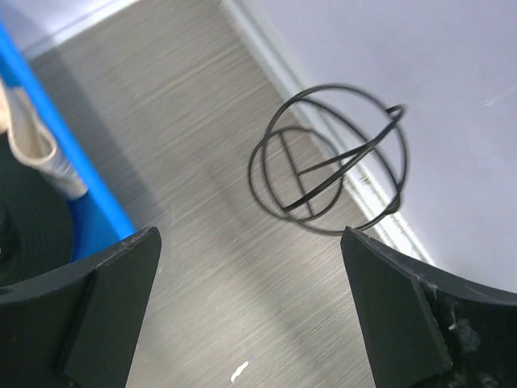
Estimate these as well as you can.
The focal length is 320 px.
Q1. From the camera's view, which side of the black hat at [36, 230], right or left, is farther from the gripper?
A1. left

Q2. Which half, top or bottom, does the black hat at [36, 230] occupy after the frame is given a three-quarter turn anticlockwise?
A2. top

